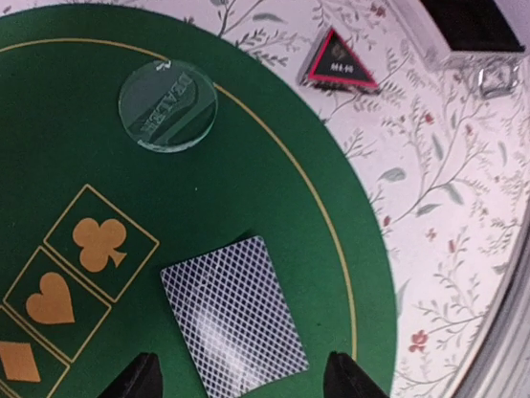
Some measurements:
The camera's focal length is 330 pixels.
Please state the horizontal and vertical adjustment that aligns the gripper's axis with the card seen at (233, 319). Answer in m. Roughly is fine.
Left: 0.01 m and down: 0.05 m.
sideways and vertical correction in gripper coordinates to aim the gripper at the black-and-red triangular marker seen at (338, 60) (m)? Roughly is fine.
Right: 0.07 m and up: 0.09 m.
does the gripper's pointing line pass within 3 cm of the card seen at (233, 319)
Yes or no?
No.
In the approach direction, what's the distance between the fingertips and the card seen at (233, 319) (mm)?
Approx. 68 mm.
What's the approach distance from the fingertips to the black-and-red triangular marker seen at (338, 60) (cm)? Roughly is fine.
Approx. 18 cm.
